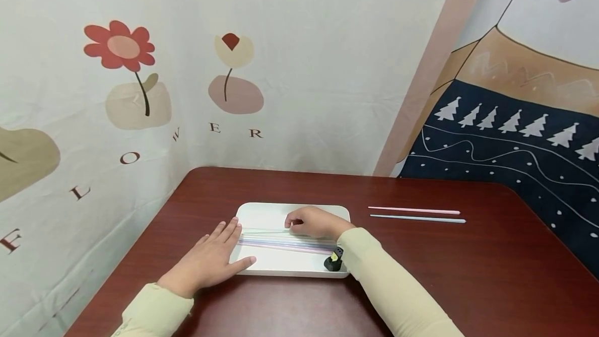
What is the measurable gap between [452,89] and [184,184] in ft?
2.506

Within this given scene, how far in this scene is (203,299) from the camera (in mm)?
451

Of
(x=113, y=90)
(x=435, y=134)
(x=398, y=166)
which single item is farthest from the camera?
(x=398, y=166)

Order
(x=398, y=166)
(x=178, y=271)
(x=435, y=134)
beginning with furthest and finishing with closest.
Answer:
1. (x=398, y=166)
2. (x=435, y=134)
3. (x=178, y=271)

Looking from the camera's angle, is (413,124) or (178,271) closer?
(178,271)

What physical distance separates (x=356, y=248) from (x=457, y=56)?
0.503m

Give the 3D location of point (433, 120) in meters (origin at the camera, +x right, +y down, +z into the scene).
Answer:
(0.355, -0.142, 0.615)

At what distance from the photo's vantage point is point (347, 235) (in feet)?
1.478

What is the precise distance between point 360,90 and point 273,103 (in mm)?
218

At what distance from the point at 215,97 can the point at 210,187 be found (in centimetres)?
27.6

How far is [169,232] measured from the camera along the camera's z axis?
552mm

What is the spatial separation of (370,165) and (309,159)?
0.188 metres

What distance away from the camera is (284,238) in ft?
1.801

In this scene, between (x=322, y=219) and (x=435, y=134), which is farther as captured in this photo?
(x=435, y=134)

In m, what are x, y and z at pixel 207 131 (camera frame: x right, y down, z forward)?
(-0.267, -0.119, 0.696)

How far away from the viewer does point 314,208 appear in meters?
0.516

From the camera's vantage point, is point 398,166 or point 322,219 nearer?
point 322,219

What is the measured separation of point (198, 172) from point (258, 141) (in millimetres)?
229

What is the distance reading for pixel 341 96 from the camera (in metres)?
0.580

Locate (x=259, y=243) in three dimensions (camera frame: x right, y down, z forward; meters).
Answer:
(-0.089, 0.185, 0.537)

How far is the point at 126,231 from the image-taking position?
0.596 meters

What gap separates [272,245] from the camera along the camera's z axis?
526 millimetres

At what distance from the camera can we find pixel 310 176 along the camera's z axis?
2.470ft
